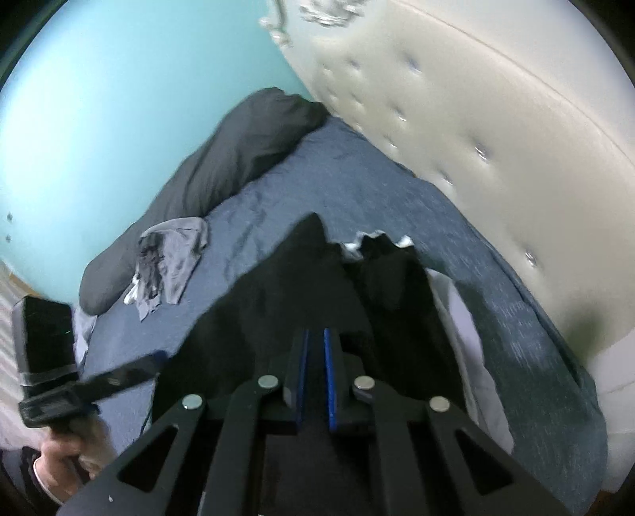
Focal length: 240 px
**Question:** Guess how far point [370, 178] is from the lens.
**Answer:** 53.2 cm

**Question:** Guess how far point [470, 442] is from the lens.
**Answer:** 4.5 cm

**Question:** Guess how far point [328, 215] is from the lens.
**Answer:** 55.0 cm

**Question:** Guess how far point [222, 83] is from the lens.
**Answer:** 80.5 cm

